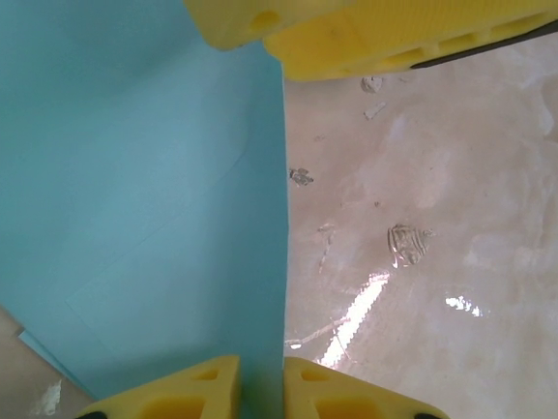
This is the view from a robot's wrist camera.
> alignment move for the thin turquoise-blue paper sheet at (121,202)? Reply in plain English.
Needs 3.7 cm left and 3.5 cm up to point at the thin turquoise-blue paper sheet.
> Moving forward 5.5 cm along where it's aimed, does the hand stay short of the thin turquoise-blue paper sheet? Write 1 for yes and 0 for no.
0
